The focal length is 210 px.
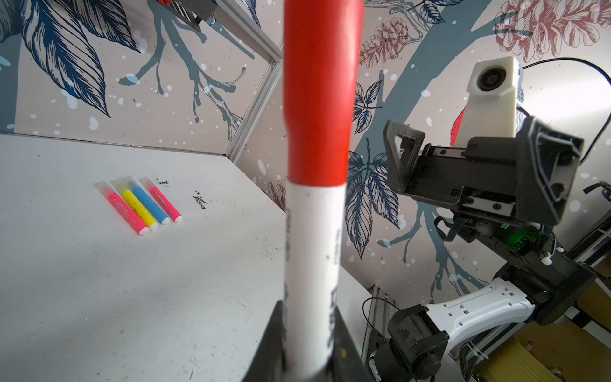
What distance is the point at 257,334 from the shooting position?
35.0cm

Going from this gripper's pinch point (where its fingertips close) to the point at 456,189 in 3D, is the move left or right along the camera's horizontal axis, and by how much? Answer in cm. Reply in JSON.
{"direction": "right", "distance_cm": 14.6}

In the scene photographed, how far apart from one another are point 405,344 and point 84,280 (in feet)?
1.576

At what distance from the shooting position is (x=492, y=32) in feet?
1.803

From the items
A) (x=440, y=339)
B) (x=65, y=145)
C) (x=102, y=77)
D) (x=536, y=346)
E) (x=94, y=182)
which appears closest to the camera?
(x=440, y=339)

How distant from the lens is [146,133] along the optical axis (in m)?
0.610

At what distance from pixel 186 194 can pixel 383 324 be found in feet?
1.960

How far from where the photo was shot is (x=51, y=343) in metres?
0.217

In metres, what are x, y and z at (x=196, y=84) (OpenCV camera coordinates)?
(-0.323, -0.285, 0.647)

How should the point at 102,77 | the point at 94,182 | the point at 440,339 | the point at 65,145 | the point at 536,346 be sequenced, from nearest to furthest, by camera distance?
the point at 440,339, the point at 94,182, the point at 65,145, the point at 102,77, the point at 536,346

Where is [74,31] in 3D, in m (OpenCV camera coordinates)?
(-0.434, -0.273, 0.405)

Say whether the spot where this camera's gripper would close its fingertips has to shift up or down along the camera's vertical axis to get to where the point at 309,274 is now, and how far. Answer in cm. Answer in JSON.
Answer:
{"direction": "up", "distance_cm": 2.9}

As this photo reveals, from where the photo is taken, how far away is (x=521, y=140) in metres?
0.128

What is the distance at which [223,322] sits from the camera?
0.333 m

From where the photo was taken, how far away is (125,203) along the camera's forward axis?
0.386 m

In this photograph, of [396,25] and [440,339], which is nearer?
[440,339]

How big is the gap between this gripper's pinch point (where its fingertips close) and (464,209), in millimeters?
195

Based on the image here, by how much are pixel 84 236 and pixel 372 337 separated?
0.574m

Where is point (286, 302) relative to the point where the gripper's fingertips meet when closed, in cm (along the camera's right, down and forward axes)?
(-0.4, -2.0, -3.2)

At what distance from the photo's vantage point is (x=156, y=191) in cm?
45.9

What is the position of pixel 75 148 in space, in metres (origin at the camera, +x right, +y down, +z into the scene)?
(-0.468, -0.071, 0.439)

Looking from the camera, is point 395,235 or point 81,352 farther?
point 395,235

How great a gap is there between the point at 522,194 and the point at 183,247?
0.464 m

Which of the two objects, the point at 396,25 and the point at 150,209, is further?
the point at 396,25

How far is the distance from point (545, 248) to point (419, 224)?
0.395 metres

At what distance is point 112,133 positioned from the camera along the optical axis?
541 millimetres

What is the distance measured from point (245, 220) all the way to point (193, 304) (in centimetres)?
26.7
